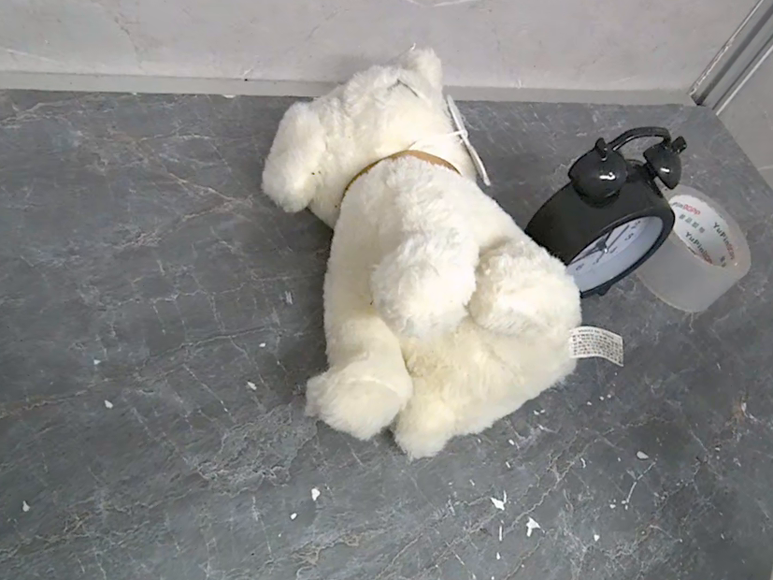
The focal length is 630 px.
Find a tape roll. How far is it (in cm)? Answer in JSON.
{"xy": [698, 265], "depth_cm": 51.4}
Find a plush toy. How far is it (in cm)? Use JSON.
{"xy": [449, 300], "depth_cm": 29.0}
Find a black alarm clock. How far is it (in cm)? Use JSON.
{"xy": [605, 222], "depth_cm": 41.6}
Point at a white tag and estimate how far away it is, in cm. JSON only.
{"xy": [592, 343], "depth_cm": 35.9}
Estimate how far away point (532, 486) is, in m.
0.40
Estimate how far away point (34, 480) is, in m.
0.30
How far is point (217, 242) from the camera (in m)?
0.40
